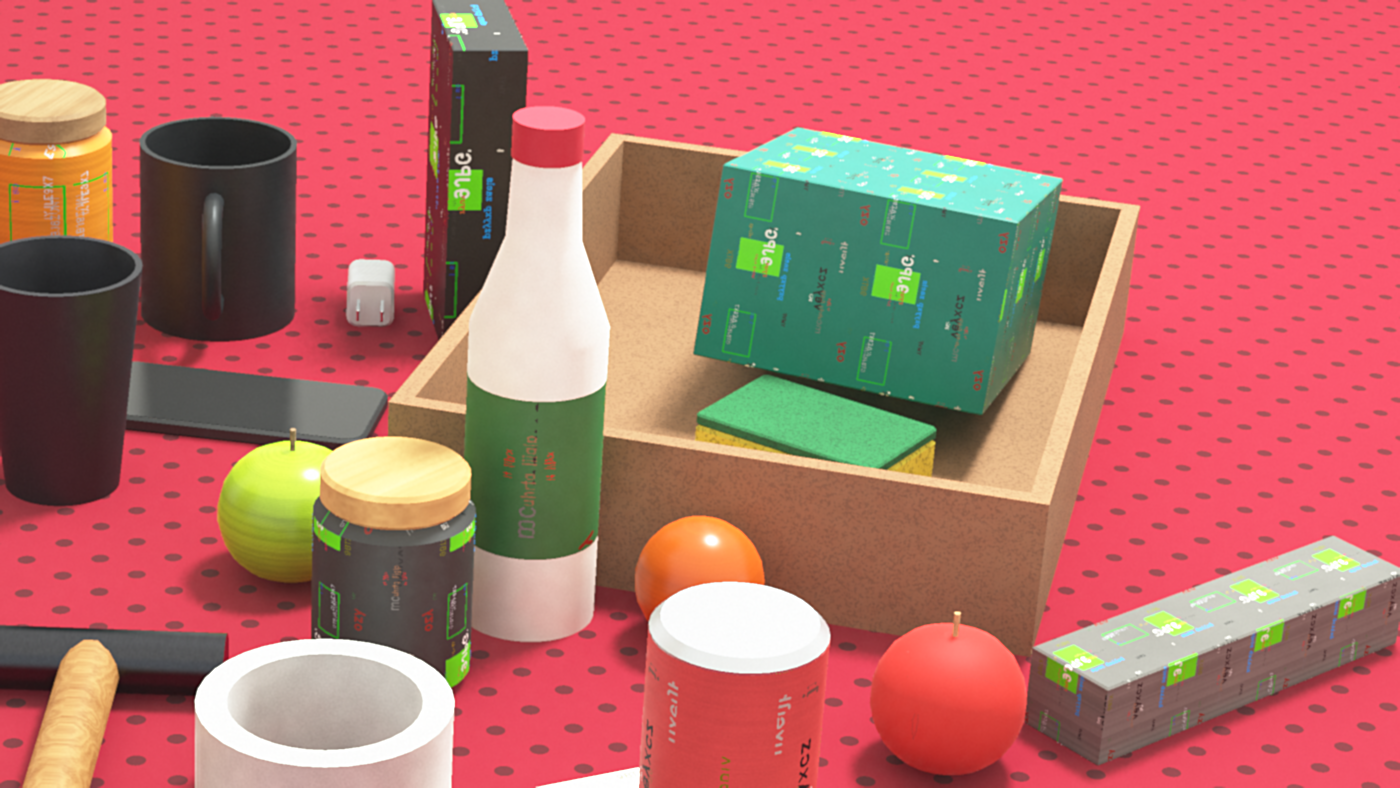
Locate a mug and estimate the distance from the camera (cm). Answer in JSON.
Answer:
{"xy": [218, 228], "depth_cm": 157.8}

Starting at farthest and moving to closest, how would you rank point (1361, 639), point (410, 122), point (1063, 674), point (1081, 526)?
point (410, 122) > point (1081, 526) > point (1361, 639) > point (1063, 674)

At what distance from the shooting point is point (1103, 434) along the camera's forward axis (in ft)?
5.24

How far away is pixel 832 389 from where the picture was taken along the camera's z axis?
1621 mm

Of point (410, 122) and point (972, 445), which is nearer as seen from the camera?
point (972, 445)

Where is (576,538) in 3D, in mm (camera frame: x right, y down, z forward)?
(-54, 63, 1342)

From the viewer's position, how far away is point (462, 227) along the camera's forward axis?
1608 mm

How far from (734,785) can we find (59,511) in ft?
1.50

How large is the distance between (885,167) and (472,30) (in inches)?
8.85

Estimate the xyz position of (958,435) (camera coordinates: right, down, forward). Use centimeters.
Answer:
(13.2, 2.1, 157.7)

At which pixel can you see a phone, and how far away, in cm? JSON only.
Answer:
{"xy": [250, 406], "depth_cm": 154.1}

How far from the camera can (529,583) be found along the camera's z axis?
1341 mm

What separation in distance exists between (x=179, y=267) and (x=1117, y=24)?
905 mm

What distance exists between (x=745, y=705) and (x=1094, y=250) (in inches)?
26.17

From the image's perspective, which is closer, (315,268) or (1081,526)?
(1081,526)

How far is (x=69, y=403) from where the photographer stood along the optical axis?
1.42 metres

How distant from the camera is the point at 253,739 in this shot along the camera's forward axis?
3.832 feet

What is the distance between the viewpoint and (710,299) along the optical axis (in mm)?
1541

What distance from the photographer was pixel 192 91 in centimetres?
200.7
